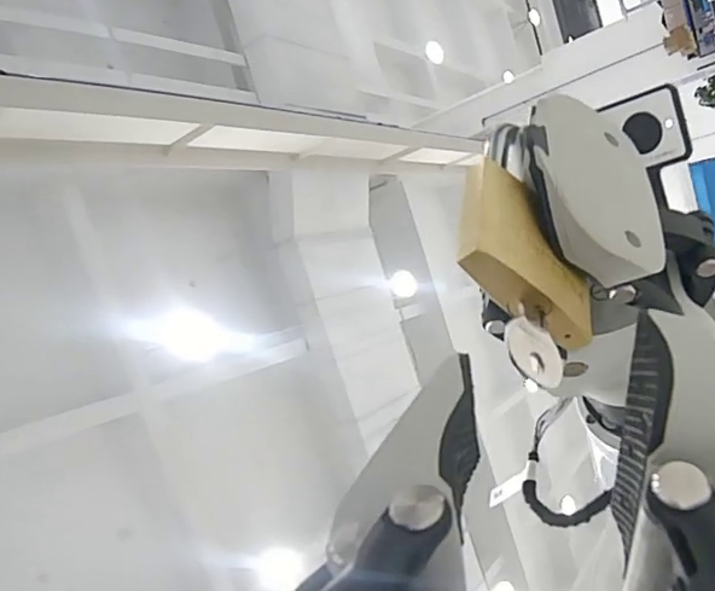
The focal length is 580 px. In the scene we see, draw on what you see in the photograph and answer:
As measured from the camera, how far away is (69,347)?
324.9 centimetres

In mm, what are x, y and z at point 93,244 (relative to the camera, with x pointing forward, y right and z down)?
(3434, -1334, -244)

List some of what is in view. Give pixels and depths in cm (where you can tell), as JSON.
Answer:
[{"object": "key", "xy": [535, 351]}, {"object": "padlock", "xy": [516, 251], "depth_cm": 13.8}]

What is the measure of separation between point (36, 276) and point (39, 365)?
0.435 metres

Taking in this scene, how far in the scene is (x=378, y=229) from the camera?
4.706m

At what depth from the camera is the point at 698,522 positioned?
7.1 cm

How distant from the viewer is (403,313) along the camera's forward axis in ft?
15.248

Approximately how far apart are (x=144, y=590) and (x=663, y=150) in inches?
140.35

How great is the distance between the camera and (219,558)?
134.46 inches

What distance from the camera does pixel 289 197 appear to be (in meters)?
4.063

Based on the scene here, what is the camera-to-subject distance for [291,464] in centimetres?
379.6

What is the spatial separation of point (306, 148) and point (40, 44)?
1457mm

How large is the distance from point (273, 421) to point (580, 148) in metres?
3.771

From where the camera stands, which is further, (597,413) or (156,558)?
(156,558)

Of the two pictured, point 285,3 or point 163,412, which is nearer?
point 163,412

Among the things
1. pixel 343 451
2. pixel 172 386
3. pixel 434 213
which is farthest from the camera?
pixel 434 213

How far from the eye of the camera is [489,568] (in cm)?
452.2

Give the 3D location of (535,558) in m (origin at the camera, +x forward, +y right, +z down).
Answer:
(4.859, 1.578, 2.402)
